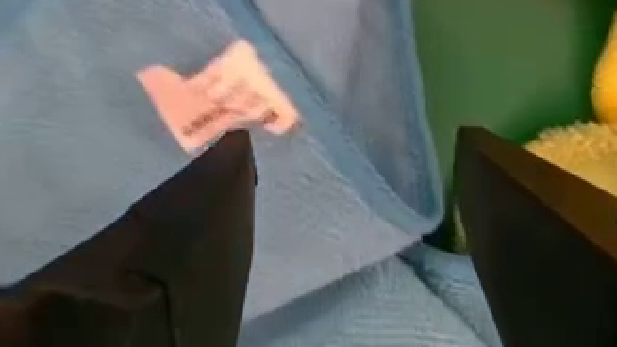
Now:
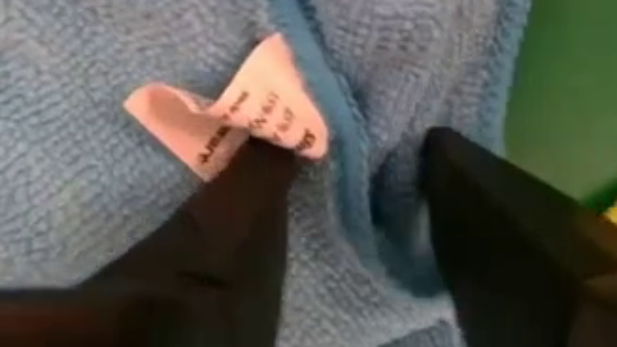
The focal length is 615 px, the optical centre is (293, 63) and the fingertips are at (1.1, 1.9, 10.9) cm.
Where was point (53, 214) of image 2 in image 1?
[84, 180]
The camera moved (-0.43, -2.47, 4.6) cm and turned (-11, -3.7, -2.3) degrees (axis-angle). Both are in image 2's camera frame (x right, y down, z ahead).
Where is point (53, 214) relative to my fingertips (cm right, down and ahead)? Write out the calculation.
In image 1: (84, 180)
Lens distortion: small
Without the rotation = (84, 180) rotated by (11, 3.7, 2.3) degrees = (128, 52)
Shift in y = 52 - 214 = -162 px
Pixels from centre = 52 - 63 = -11 px
Depth = (focal length × move down - pixels from centre × move ahead) / shift = (615 × (-2.47) - (-11) × 4.6) / (-162) = (-1519.05 - (-50.6)) / (-162) = -1468.45 / (-162) = 9.1 cm
Right of the camera = (x - centre x) × depth / focal length = (53 - 293) × 9.1 / 615 = -3.6 cm
Down from the camera = (y - centre y) × depth / focal length = (214 - 63) × 9.1 / 615 = 2.2 cm
From the fingertips = (right, down, depth) - fingertips = (-3.6, 2.2, 9.1) - (1.1, 1.9, 10.9) = (-4.7, 0.3, -1.8) cm
If I closed now, would that point be between the fingertips? maybe
